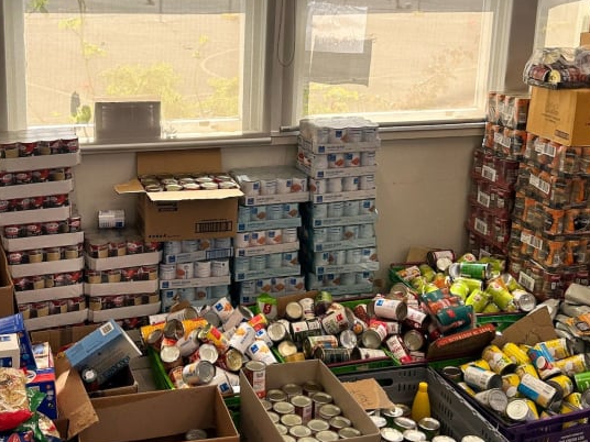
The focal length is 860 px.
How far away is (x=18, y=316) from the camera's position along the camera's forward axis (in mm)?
2902

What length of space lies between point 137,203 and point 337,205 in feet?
3.09

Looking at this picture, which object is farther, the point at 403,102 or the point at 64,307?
the point at 403,102

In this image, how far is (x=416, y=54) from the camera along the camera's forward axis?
4.41 metres

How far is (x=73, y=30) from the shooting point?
3752mm

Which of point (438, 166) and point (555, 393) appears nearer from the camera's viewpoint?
point (555, 393)

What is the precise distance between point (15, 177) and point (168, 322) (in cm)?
86

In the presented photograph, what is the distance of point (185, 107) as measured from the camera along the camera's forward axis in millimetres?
4066

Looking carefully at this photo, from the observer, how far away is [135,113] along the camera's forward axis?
3.90 meters

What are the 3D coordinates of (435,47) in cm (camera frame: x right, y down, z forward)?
(71, -88, 444)

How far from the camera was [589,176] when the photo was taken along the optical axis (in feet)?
12.9

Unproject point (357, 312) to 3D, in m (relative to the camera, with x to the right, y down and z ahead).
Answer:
(0.27, 0.41, 3.91)

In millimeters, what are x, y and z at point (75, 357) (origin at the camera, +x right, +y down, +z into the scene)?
(-804, 502, 3130)

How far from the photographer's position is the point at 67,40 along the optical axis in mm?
3754

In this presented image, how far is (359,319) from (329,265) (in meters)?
0.41

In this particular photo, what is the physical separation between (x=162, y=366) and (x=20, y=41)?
1552mm

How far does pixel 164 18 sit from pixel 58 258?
1.20 meters

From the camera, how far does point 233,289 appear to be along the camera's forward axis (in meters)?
4.12

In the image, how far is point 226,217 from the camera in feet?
12.6

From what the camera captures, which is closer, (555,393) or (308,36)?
(555,393)

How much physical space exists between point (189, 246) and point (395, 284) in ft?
3.82
